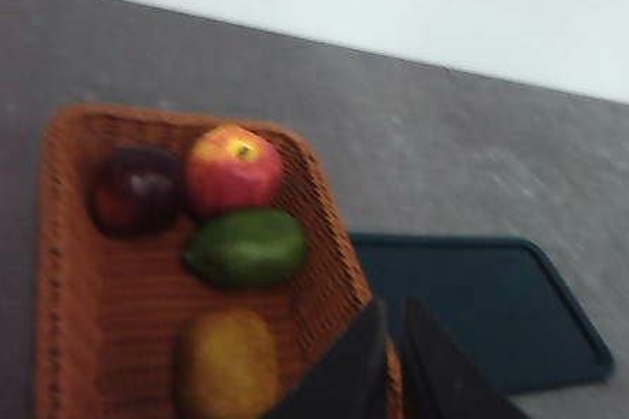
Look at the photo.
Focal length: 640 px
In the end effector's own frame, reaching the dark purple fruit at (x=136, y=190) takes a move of 17.2 cm to the left, 9.6 cm down and 28.8 cm forward.
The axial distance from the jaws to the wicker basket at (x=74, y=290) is 20.8 cm.
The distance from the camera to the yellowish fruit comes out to 35.3 cm.
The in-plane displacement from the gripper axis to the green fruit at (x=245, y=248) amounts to 10.1 cm to the left and 13.3 cm down.
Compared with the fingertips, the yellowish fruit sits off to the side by 9.4 cm to the left.
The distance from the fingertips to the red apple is 35.5 cm.
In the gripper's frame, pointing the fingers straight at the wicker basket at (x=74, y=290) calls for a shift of 18.0 cm to the left and 12.3 cm down.
